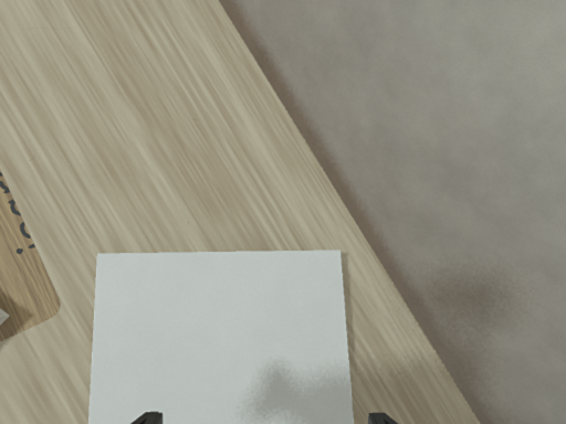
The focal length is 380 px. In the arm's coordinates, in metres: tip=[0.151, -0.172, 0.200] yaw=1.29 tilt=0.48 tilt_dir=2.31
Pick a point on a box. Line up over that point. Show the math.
Box: pixel (220, 338)
Going straight down, the gripper lands at: (221, 367)
Error right in the image ≈ -0.001 m
Error up in the image ≈ 0.017 m
Image right, in the arm's axes = (cos(yaw), sin(yaw)) = (cos(1.29), sin(1.29)) = (0.277, 0.961)
Image up, in the arm's axes = (-sin(yaw), cos(yaw)) = (-0.961, 0.277)
Move = error right × image right + error up × image up = -0.001 × (0.277, 0.961) + 0.017 × (-0.961, 0.277) = (-0.017, 0.004) m
Target = tip + move = (0.151, -0.172) + (-0.017, 0.004) = (0.134, -0.168) m
Distance to move = √((-0.017)² + 0.004²) = 0.017 m
Lined up already (within 0.02 m)? 0.017 < 0.02, so yes
